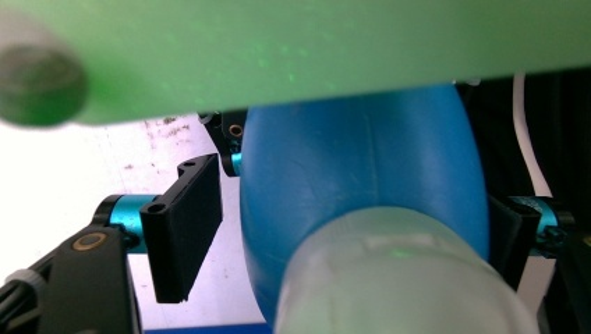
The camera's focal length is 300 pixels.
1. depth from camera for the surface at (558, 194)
32.3 centimeters.
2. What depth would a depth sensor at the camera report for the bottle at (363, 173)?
5.9 centimeters.
